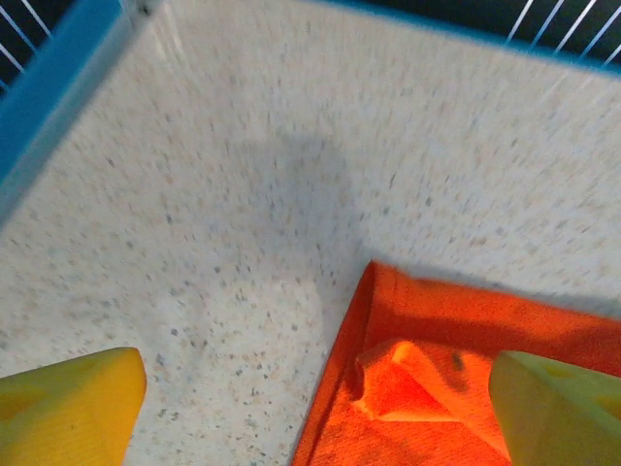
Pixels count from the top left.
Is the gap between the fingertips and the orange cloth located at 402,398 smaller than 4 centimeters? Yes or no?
no
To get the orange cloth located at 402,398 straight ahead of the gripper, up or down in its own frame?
down
